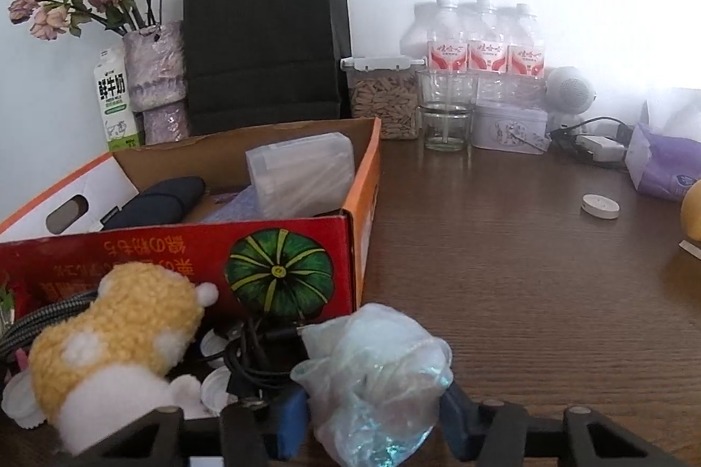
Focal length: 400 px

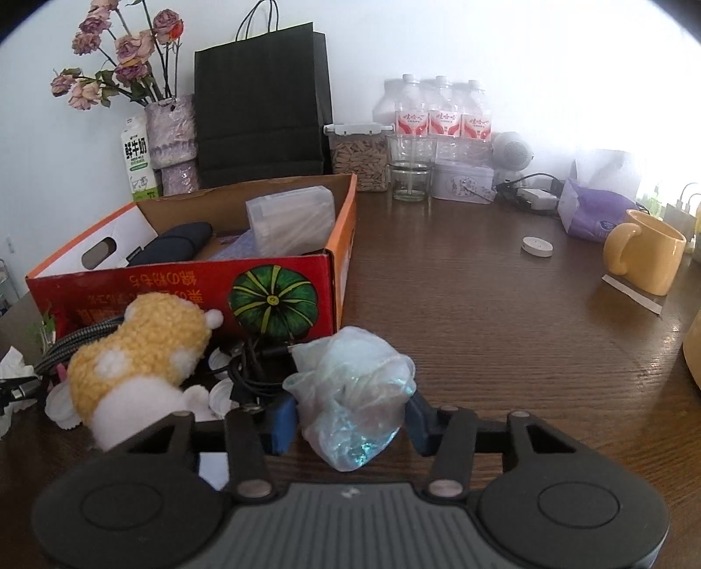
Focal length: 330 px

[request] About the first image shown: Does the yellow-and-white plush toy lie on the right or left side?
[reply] left
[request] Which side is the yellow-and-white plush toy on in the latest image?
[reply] left
